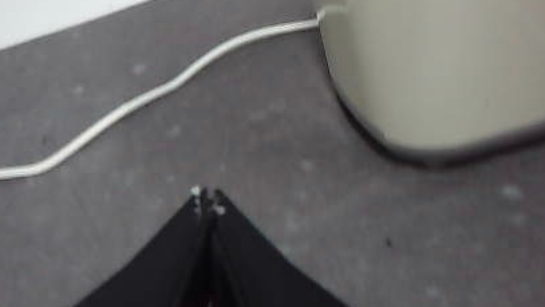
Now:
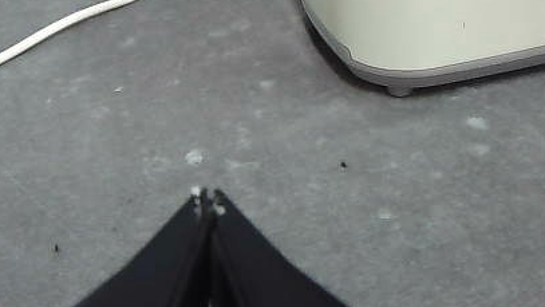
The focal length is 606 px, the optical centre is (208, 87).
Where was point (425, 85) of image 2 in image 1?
[458, 157]
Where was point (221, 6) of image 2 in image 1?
[257, 87]
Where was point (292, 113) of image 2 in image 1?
[335, 193]
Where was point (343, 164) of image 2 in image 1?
[388, 242]
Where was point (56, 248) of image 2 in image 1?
out of view
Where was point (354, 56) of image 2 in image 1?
[387, 136]
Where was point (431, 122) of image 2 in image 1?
[468, 194]
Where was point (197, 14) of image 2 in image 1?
[236, 97]
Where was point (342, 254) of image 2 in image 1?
out of view
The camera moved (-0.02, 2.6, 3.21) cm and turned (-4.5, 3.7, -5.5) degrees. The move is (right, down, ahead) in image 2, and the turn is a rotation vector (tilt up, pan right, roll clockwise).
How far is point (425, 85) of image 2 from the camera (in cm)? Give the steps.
In image 1: (458, 157)
Lens distortion: small
Corrected for the turn = (458, 157) rotated by (4.5, -3.7, 5.5) degrees = (406, 129)
Parallax in y = 129 − 85 = 44 px
Pixels from centre = 129 − 87 = 42 px
Depth = (focal length × move down − pixels from centre × move ahead) ÷ parallax = (606 × 2.6 − 42 × 3.21) ÷ 44 = (1575.6 − 134.82) ÷ 44 = 1440.78 ÷ 44 = 32.7 cm
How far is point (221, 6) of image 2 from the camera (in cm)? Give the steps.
In image 1: (257, 87)
Lens distortion: small
Corrected for the turn = (257, 87) rotated by (4.5, -3.7, 5.5) degrees = (220, 42)
Parallax in y = 42 − 6 = 36 px
Pixels from centre = 42 − 87 = -45 px
Depth = (focal length × move down − pixels from centre × move ahead) ÷ parallax = (606 × 2.6 − (-45) × 3.21) ÷ 36 = (1575.6 − (-144.45)) ÷ 36 = 1720.05 ÷ 36 = 47.8 cm
